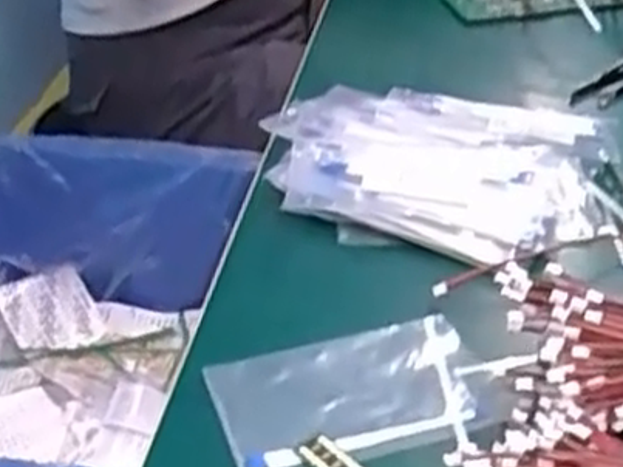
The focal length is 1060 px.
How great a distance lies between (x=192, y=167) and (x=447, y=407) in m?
0.499

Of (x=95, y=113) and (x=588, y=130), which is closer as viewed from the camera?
(x=588, y=130)

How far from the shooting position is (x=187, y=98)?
3.434 ft

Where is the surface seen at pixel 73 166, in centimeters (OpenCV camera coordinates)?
(-21.7, -6.0, 97.6)

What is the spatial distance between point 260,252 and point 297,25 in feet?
1.804

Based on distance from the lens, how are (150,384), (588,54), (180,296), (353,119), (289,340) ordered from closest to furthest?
(289,340) → (353,119) → (588,54) → (150,384) → (180,296)

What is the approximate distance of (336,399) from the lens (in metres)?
0.508

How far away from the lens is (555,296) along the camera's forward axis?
0.474 metres

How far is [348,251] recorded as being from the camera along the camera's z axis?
0.611 meters

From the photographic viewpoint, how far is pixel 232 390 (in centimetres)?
51.4

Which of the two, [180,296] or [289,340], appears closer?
[289,340]

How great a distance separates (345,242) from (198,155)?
359 millimetres

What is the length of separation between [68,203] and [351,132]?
16.31 inches

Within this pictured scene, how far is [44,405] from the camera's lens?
2.893ft

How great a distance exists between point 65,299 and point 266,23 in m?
0.339

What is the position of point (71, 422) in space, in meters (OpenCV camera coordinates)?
(-0.199, 0.158, 0.878)

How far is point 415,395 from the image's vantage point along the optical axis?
0.512 metres

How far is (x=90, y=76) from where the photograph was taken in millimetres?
1067

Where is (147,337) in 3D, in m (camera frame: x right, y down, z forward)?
(-0.155, 0.099, 1.003)

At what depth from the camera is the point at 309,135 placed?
66.6 cm

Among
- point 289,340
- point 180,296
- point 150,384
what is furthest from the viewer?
point 180,296

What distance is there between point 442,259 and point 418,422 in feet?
0.410

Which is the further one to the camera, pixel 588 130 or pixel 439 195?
pixel 588 130
